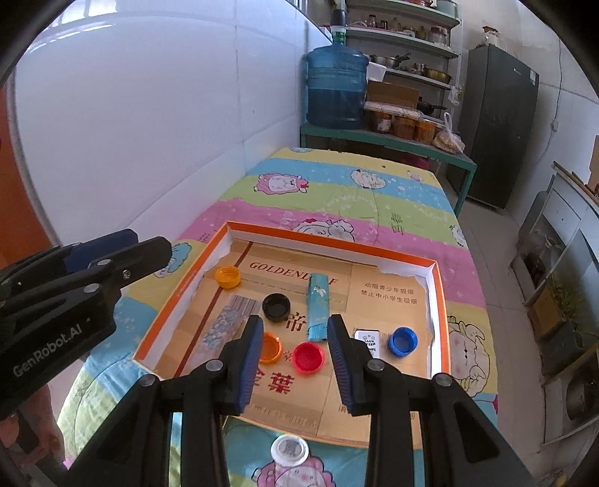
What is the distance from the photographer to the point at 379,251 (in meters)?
0.287

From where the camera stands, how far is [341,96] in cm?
79.2

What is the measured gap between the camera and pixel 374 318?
0.245 metres

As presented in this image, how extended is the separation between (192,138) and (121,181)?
6.42 inches

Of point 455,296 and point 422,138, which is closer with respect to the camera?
point 455,296

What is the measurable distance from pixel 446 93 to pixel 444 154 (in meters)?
1.341

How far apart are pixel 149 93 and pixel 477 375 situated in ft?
1.837

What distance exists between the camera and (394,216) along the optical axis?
1.306 ft

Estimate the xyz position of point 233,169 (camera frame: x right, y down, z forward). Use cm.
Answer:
(-14.8, -21.3, 48.7)

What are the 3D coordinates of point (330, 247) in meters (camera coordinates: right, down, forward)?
(0.044, -0.019, 0.305)

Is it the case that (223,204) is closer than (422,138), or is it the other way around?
(223,204)

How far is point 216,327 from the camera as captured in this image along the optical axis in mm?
215

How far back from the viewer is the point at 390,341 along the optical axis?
21.4cm

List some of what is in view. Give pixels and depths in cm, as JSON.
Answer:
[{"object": "orange-rimmed tray", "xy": [330, 242], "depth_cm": 30.0}, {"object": "white cap", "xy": [289, 450], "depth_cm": 15.0}]

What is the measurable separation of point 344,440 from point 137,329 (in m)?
0.263

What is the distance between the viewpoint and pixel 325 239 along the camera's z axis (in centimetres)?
29.9

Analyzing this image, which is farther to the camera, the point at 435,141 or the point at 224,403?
the point at 435,141

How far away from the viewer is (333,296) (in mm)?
266
